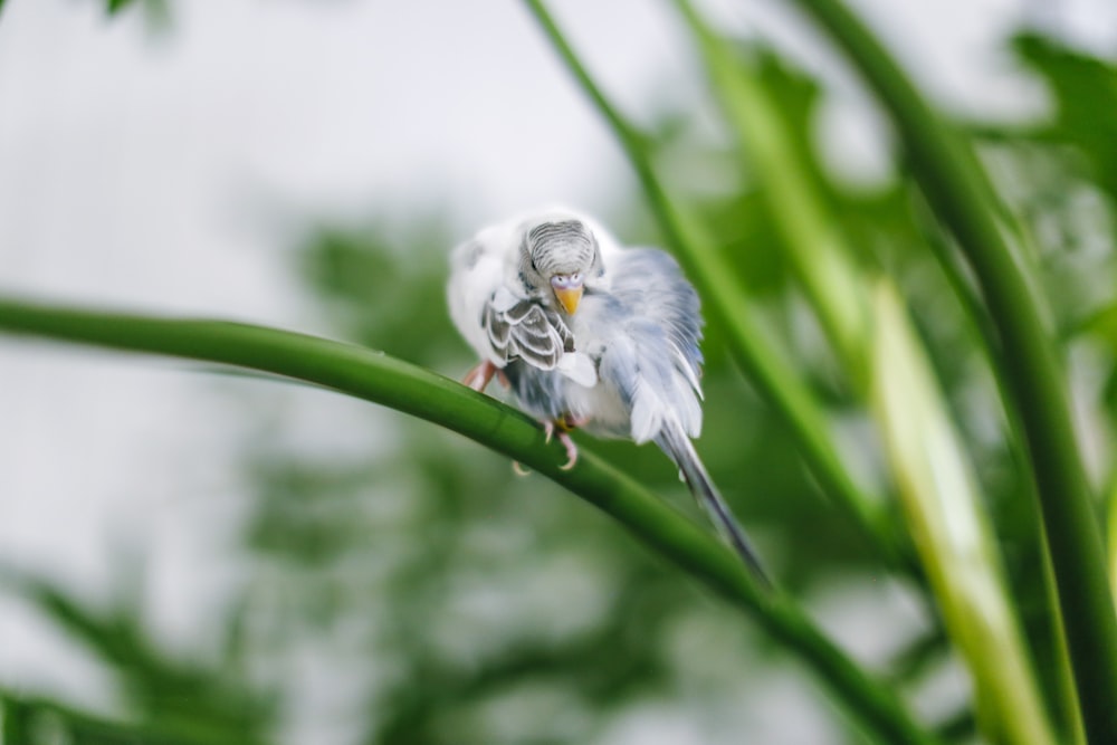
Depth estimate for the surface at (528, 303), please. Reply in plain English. The scene depth at the surface at (528, 303) is 31.6 cm.
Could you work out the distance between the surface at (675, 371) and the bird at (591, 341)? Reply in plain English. The vector from the surface at (675, 371) to the bird at (591, 341) has a length of 2.3 cm.
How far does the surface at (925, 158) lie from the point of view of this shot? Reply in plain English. Relative to the camera, the surface at (925, 158) sits at a depth of 28.9 cm.
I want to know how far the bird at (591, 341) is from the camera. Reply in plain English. The bird at (591, 341) has a depth from the camera of 31.9 cm.
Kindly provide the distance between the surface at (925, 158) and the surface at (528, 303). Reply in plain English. A straight line from the surface at (925, 158) to the surface at (528, 303) would be 9.9 cm long.
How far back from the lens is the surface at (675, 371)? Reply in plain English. The estimated depth of the surface at (675, 371) from the camera is 32.4 cm.
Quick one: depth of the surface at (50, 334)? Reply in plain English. The distance between the lens and the surface at (50, 334) is 28.3 cm.
